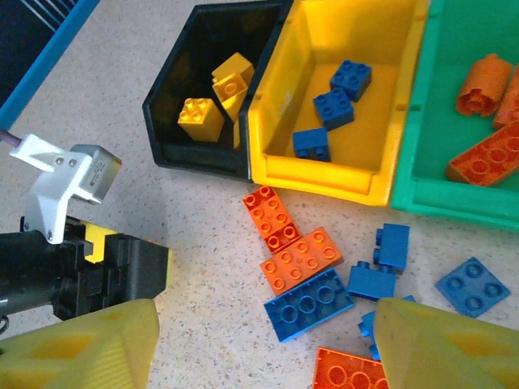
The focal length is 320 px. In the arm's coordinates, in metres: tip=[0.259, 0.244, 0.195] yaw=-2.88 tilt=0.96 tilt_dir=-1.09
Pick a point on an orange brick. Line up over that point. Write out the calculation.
Orange brick: pixel (314, 253)
Where the gripper would land: (336, 341)
Offset right in the picture: about -0.008 m
Offset up in the picture: about 0.066 m
Picture right, in the arm's axes = (cos(yaw), sin(yaw)) = (cos(-2.88), sin(-2.88)) = (-0.966, -0.259)
Picture up, in the arm's axes = (-sin(yaw), cos(yaw)) = (0.259, -0.966)
Move = offset right * picture right + offset up * picture up = -0.008 * (-0.966, -0.259) + 0.066 * (0.259, -0.966) = (0.025, -0.062) m
Goal = tip + move = (0.259, 0.244) + (0.025, -0.062) = (0.284, 0.182) m
Distance to move = sqrt(0.025^2 + (-0.062)^2) = 0.067 m
Lined up before moving (within 0.02 m)? 0.067 >= 0.02, so no
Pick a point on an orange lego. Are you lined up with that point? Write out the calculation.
Orange lego: pixel (482, 91)
Where the gripper would land: (336, 341)
Offset right in the picture: about 0.143 m
Offset up in the picture: about 0.182 m
Picture right, in the arm's axes = (cos(yaw), sin(yaw)) = (cos(-2.88), sin(-2.88)) = (-0.966, -0.259)
Picture up, in the arm's axes = (-sin(yaw), cos(yaw)) = (0.259, -0.966)
Move = offset right * picture right + offset up * picture up = 0.143 * (-0.966, -0.259) + 0.182 * (0.259, -0.966) = (-0.091, -0.213) m
Goal = tip + move = (0.259, 0.244) + (-0.091, -0.213) = (0.168, 0.031) m
Distance to move = sqrt((-0.091)^2 + (-0.213)^2) = 0.232 m
Lined up (within 0.02 m)? 0.232 >= 0.02, so no
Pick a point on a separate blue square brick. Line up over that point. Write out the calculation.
Separate blue square brick: pixel (352, 77)
Where the gripper would land: (336, 341)
Offset right in the picture: about 0.047 m
Offset up in the picture: about 0.237 m
Picture right, in the arm's axes = (cos(yaw), sin(yaw)) = (cos(-2.88), sin(-2.88)) = (-0.966, -0.259)
Picture up, in the arm's axes = (-sin(yaw), cos(yaw)) = (0.259, -0.966)
Move = offset right * picture right + offset up * picture up = 0.047 * (-0.966, -0.259) + 0.237 * (0.259, -0.966) = (0.016, -0.241) m
Goal = tip + move = (0.259, 0.244) + (0.016, -0.241) = (0.275, 0.003) m
Distance to move = sqrt(0.016^2 + (-0.241)^2) = 0.242 m
Lined up before moving (within 0.02 m)? 0.242 >= 0.02, so no
